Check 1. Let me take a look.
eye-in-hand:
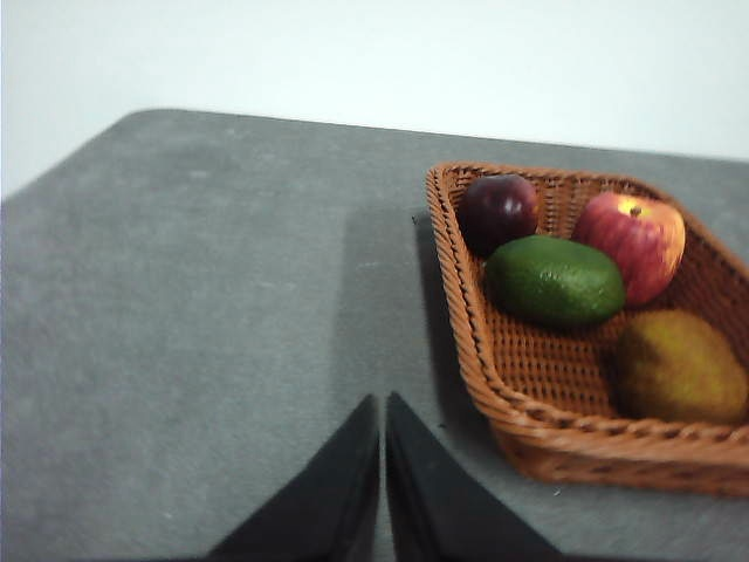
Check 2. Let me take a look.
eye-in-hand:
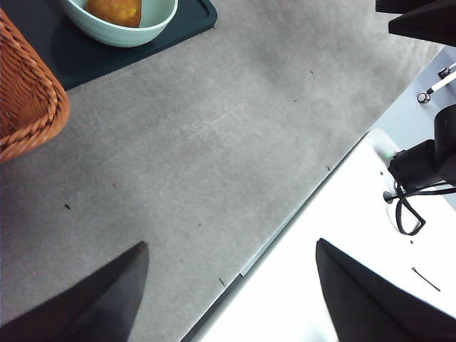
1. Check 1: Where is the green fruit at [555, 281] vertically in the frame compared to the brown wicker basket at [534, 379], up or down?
up
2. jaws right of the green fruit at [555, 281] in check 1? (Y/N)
N.
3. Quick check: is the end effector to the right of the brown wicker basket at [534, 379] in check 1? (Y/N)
N.
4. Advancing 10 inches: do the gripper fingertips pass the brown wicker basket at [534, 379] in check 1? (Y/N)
Y.
